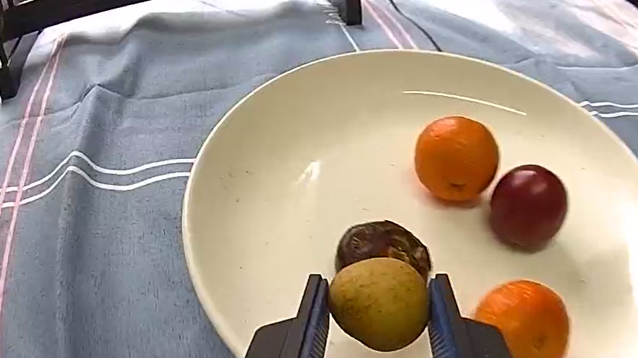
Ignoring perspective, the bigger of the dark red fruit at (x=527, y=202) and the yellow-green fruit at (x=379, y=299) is the dark red fruit.
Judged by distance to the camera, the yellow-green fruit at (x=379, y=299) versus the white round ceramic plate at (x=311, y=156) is closer.
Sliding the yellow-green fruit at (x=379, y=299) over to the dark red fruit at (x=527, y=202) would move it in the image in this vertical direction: up.
